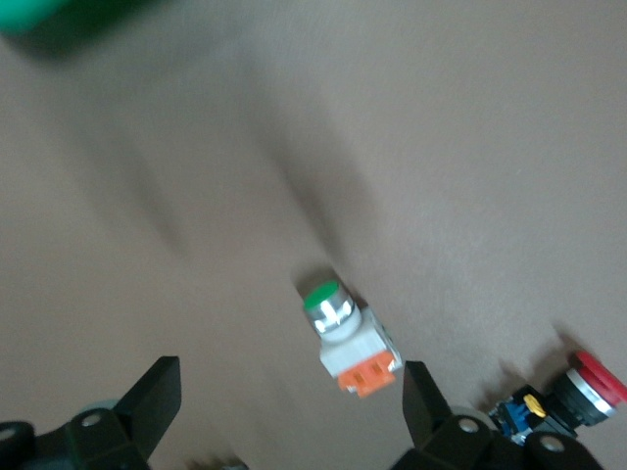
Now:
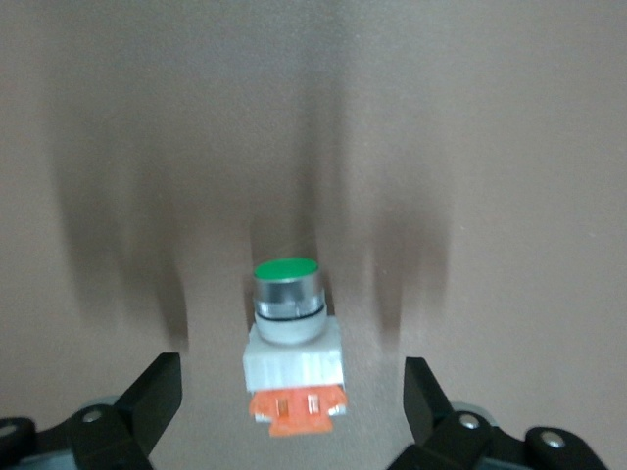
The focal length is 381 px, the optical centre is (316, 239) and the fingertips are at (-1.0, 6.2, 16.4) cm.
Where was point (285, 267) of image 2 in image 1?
[320, 293]
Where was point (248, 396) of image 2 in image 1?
[335, 380]
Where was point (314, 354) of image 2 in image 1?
[360, 338]
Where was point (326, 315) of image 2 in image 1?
[359, 310]
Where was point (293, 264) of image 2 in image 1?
[324, 289]
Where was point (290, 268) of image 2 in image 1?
[323, 293]
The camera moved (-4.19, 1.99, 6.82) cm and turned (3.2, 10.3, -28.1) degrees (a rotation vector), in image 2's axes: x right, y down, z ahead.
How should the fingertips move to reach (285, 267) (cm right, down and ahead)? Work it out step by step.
Match in image 1: (320, 293)
Lens distortion: small
Without the rotation = (320, 293) rotated by (-3.2, -10.3, 28.1) degrees = (221, 294)
Shift in x = 221 - 285 = -64 px
Pixels from centre = 221 - 316 = -95 px
Depth = (focal length * move right - pixels from centre * move ahead) / shift = (381 * (-4.19) - (-95) * 6.82) / (-64) = (-1596.39 - (-647.9)) / (-64) = -948.49 / (-64) = 14.8 cm
Right of the camera = (x - centre x) * depth / focal length = (285 - 316) * 14.8 / 381 = -1.2 cm
Down from the camera = (y - centre y) * depth / focal length = (267 - 239) * 14.8 / 381 = 1.1 cm
Offset = (right, down, depth) - fingertips = (-1.2, 1.1, 14.8) - (-1.0, 6.2, 16.4) = (-0.2, -5.1, -1.6) cm
Would closing now pinch that exact spot? no
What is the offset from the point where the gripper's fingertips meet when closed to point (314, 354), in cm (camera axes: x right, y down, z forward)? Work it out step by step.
Match in image 1: (360, 338)
Lens distortion: small
Without the rotation = (360, 338) rotated by (-3.2, -10.3, 28.1) degrees = (236, 354)
Shift in x = 236 - 314 = -78 px
Pixels from centre = 236 - 316 = -80 px
Depth = (focal length * move right - pixels from centre * move ahead) / shift = (381 * (-4.19) - (-80) * 6.82) / (-78) = (-1596.39 - (-545.6)) / (-78) = -1050.79 / (-78) = 13.5 cm
Right of the camera = (x - centre x) * depth / focal length = (314 - 316) * 13.5 / 381 = -0.1 cm
Down from the camera = (y - centre y) * depth / focal length = (354 - 239) * 13.5 / 381 = 4.1 cm
Offset = (right, down, depth) - fingertips = (-0.1, 4.1, 13.5) - (-1.0, 6.2, 16.4) = (0.9, -2.1, -2.9) cm
Would closing now pinch that exact spot? no
